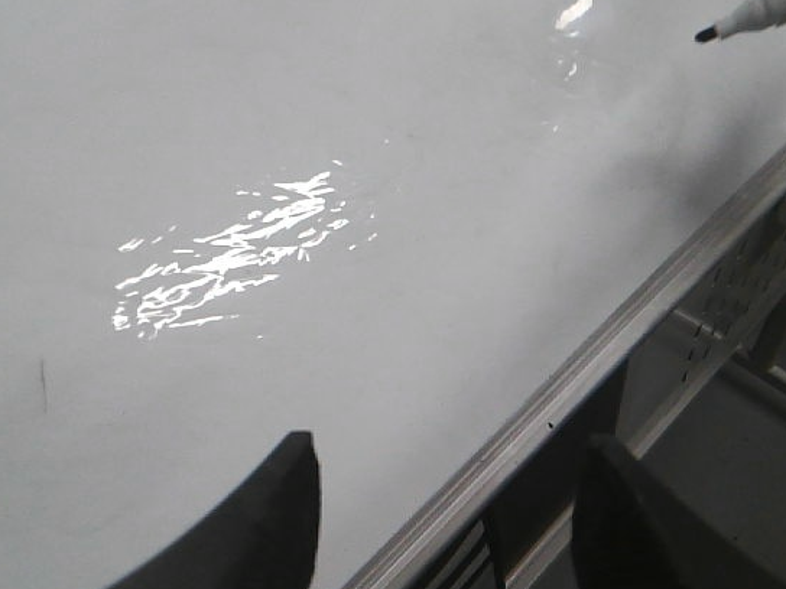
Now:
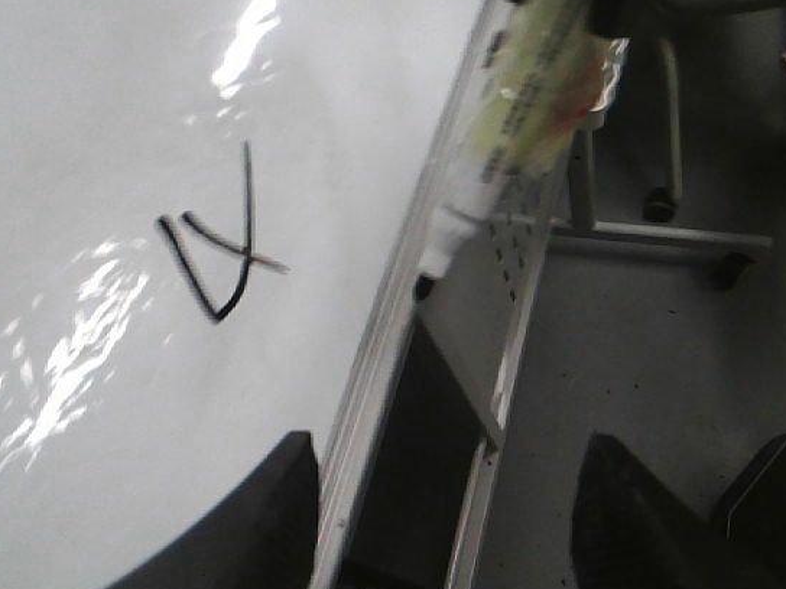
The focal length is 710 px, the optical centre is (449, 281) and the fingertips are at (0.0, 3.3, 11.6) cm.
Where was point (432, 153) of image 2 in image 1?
[747, 189]
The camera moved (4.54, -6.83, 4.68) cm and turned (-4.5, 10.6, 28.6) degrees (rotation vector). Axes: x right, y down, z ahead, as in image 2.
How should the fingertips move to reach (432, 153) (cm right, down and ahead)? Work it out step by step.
In image 1: (747, 189)
Lens distortion: small
With the camera's turn undone = (747, 189) rotated by (4.5, -10.6, -28.6) degrees = (522, 43)
Parallax in y = 43 - 153 = -110 px
Pixels from centre = 43 - 281 = -238 px
Depth = (focal length * move down - pixels from centre * move ahead) / parallax = (710 * (-6.83) - (-238) * 4.68) / (-110) = (-4849.3 - (-1113.84)) / (-110) = -3735.46 / (-110) = 34.0 cm
Right of the camera = (x - centre x) * depth / focal length = (432 - 449) * 34.0 / 710 = -0.8 cm
Down from the camera = (y - centre y) * depth / focal length = (153 - 281) * 34.0 / 710 = -6.1 cm
From the fingertips = (right, down, depth) - fingertips = (-0.8, -6.1, 34.0) - (0.0, 3.3, 11.6) = (-0.8, -9.4, 22.4) cm
Is that point where the fingertips would close? no
